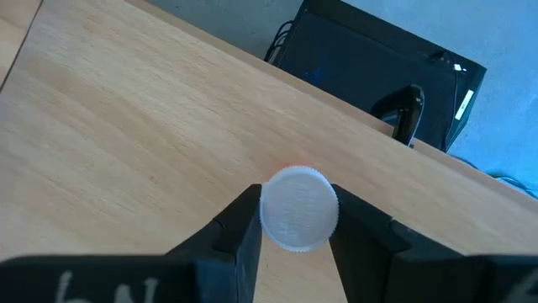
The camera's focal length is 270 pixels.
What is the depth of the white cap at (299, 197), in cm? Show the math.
Physical size ≈ 2.8 cm
Edge pixels: (299, 166), (299, 251)
Apparent size = 251 - 166 = 85 px
Distance = focal length × physical size / apparent size = 270 × 2.8 / 85 = 8.9 cm
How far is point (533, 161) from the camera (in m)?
1.012
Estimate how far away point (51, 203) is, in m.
0.157
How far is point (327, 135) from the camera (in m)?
0.146
